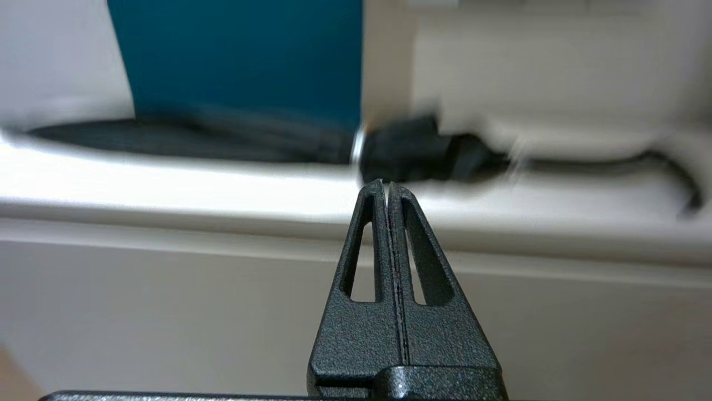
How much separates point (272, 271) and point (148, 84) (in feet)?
1.084

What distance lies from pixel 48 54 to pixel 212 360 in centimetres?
51.2

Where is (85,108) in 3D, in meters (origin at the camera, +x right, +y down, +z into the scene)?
(-0.400, -0.143, 0.524)

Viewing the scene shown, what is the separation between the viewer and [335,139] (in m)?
0.408

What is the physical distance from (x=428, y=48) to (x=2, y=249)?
59.4 centimetres

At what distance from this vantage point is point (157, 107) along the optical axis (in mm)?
510

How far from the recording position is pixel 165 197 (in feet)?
1.262

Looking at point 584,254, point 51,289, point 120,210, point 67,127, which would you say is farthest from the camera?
point 67,127

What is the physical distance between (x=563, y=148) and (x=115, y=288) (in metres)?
0.594

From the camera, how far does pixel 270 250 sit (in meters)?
0.371

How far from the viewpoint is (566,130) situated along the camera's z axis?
543 mm

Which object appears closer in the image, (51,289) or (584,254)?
(584,254)

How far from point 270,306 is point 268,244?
0.253ft

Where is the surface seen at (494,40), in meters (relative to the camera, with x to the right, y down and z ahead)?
(0.200, -0.242, 0.525)

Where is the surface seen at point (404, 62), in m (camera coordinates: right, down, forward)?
(0.072, -0.221, 0.558)

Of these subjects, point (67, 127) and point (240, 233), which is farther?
point (67, 127)

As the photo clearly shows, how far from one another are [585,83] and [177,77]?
589mm

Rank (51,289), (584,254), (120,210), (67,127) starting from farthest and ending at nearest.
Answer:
(67,127), (51,289), (120,210), (584,254)

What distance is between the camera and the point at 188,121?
0.438m

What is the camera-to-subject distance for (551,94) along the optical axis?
557 mm

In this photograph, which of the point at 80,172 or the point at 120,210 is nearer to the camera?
the point at 120,210

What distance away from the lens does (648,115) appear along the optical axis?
1.819 feet

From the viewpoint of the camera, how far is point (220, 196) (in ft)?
1.268
